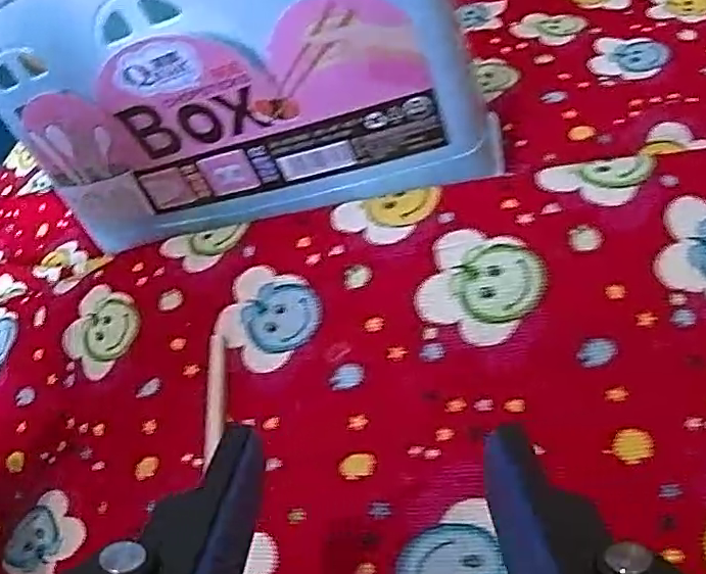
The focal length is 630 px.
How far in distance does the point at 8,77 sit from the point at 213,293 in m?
0.119

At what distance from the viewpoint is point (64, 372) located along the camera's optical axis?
0.775 ft

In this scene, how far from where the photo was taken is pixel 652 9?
0.278 metres

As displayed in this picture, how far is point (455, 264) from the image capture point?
0.642 feet

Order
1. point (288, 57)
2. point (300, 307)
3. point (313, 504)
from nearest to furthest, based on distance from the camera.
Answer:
point (313, 504) → point (288, 57) → point (300, 307)

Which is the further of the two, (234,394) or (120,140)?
(120,140)

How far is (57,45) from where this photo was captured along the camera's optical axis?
0.631ft

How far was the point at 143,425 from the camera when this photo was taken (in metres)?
0.204

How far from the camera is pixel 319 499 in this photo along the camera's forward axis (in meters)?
0.166

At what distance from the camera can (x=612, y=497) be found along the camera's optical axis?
13.6 centimetres

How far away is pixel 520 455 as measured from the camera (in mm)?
106

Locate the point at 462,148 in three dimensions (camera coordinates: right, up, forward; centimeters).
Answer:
(3.9, 5.0, 22.0)

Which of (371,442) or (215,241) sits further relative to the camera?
(215,241)

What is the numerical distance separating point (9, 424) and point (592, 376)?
22.5 cm

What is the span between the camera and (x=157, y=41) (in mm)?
180

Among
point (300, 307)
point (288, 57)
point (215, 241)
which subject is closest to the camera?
point (288, 57)

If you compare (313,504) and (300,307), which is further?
(300,307)

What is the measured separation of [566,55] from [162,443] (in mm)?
248

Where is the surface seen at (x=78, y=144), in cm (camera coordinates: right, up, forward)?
(-10.9, 5.6, 22.8)

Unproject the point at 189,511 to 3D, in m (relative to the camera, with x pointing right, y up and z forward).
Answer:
(-0.026, -0.035, 0.092)

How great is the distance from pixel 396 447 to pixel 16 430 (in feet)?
0.537

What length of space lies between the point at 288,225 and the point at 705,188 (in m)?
0.149

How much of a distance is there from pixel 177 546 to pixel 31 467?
6.59 inches
